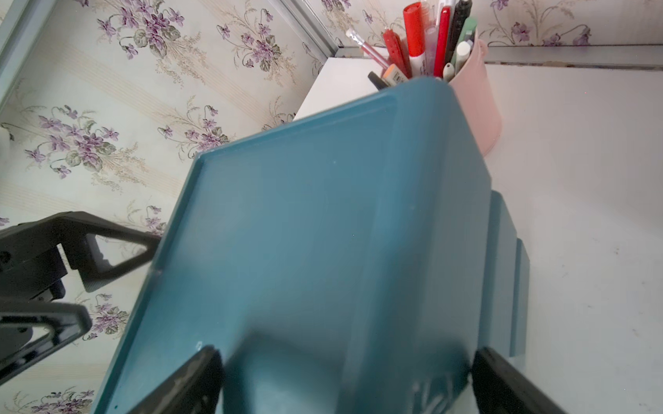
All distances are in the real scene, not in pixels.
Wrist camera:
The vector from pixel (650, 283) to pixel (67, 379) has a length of 969 mm.
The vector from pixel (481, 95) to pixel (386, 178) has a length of 232 mm.
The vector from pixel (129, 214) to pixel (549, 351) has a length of 698 mm.
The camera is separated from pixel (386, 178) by 84 mm.
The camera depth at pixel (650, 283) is 182 mm.
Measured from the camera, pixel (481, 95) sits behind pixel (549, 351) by 49 mm.
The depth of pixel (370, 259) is 74 mm.
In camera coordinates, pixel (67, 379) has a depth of 599 mm.
